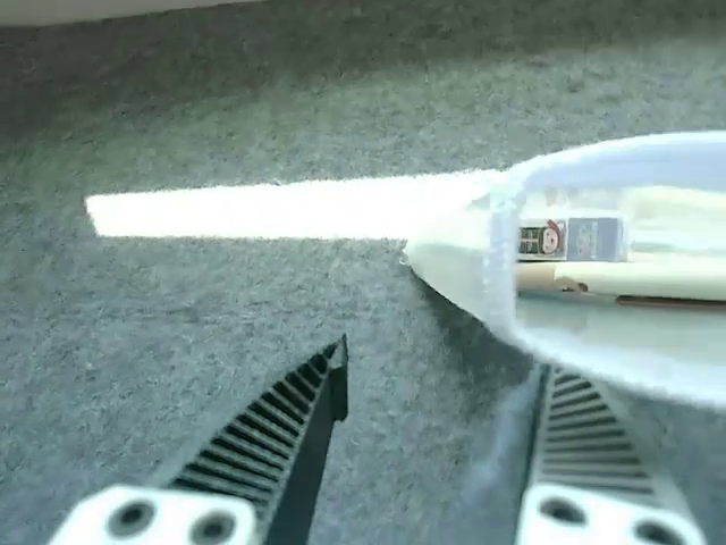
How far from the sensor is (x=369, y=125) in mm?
348

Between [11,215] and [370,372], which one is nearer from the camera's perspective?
[370,372]

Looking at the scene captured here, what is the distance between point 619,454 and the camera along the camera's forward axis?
80 mm

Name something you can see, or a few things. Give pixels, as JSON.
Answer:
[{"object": "cream plastic pen", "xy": [636, 278]}]

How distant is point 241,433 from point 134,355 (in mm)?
210

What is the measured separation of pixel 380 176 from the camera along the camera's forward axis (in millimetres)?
324

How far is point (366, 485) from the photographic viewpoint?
0.763 feet

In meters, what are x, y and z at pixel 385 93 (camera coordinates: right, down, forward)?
(0.015, -0.124, 0.362)

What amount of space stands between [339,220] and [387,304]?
6.4 cm

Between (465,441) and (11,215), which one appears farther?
(11,215)

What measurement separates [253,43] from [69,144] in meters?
0.156

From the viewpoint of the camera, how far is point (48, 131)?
377mm

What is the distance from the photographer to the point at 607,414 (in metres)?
0.091

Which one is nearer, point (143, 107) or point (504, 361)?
point (504, 361)

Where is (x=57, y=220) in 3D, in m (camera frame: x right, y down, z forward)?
(-0.196, -0.031, 0.330)

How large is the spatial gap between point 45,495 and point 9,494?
1.9 centimetres

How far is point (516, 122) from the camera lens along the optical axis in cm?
33.6

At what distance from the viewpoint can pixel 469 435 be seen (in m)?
0.240
